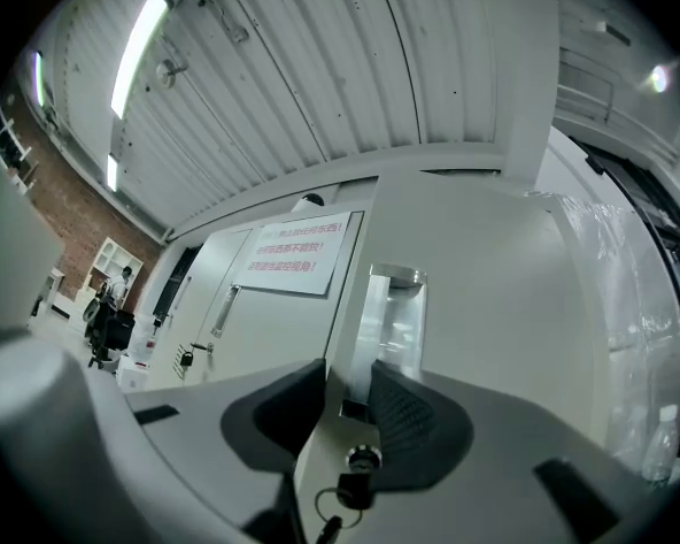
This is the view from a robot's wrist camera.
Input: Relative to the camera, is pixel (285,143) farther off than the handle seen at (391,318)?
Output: yes
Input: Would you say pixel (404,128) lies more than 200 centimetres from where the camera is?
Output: no
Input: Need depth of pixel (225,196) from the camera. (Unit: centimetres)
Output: 194.2 centimetres
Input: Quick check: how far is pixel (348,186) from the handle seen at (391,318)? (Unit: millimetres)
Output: 1292 millimetres
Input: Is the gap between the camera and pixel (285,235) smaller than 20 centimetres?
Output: no
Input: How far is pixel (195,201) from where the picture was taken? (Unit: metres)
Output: 2.152 metres
